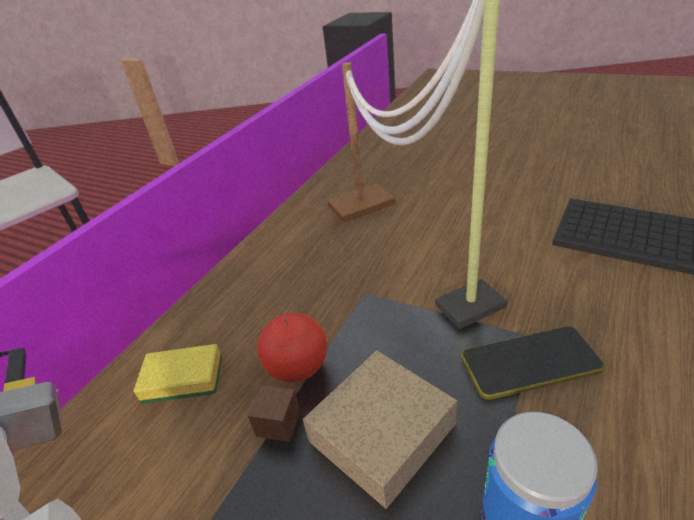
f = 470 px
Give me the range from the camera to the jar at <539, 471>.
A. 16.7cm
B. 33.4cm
B

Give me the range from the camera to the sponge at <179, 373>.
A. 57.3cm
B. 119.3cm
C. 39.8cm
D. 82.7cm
A

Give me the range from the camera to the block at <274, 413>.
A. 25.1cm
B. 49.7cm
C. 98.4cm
B

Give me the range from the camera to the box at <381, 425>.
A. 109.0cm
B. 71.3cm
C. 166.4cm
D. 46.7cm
D

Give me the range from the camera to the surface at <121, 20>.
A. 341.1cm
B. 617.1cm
A

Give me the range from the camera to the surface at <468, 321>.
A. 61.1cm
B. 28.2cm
A

